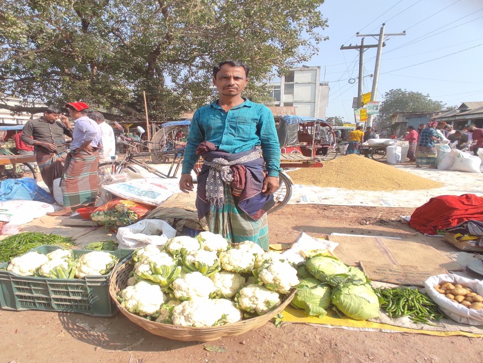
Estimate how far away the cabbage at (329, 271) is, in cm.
192.4
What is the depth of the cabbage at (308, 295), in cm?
185.9
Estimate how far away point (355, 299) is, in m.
1.802
